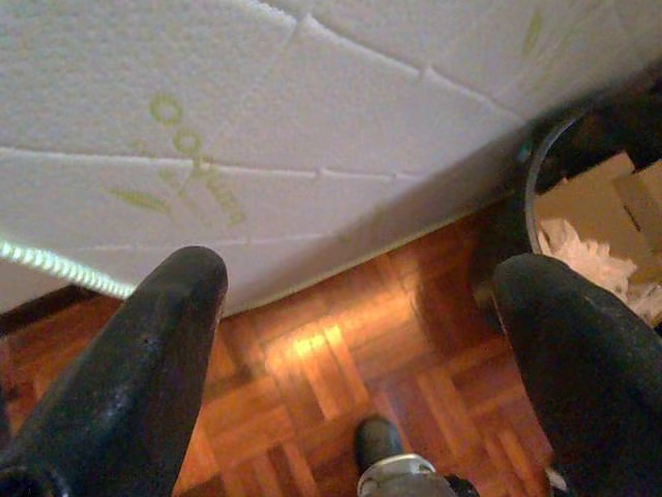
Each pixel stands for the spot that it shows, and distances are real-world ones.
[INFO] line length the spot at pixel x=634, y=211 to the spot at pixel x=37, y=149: 0.581 metres
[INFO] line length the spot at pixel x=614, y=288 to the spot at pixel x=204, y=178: 0.508 metres
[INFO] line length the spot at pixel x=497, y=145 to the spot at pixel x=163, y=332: 0.396 metres
